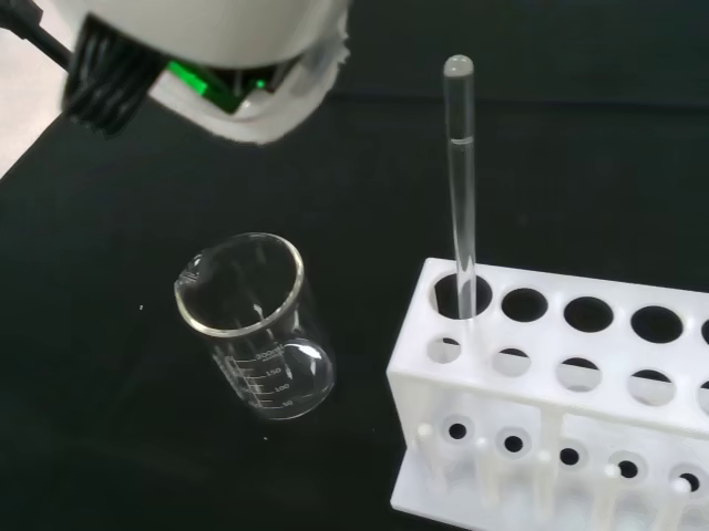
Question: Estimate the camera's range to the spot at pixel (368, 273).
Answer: In camera coordinates, the spot at pixel (368, 273) has a depth of 18.2 inches.

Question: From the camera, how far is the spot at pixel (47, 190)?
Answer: In this image, the depth of the spot at pixel (47, 190) is roughly 23.3 inches.

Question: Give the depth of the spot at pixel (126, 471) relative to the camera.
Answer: In this image, the depth of the spot at pixel (126, 471) is roughly 15.8 inches.

